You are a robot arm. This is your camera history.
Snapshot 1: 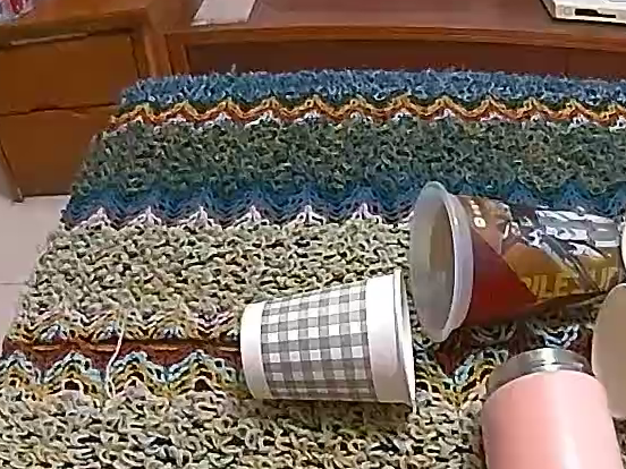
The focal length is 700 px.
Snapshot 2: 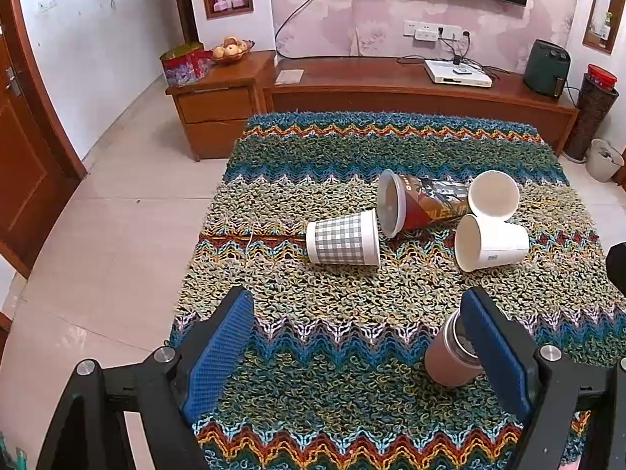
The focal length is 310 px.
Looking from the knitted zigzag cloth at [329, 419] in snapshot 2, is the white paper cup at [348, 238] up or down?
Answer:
Up.
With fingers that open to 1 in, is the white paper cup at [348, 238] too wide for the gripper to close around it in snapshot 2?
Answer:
Yes.
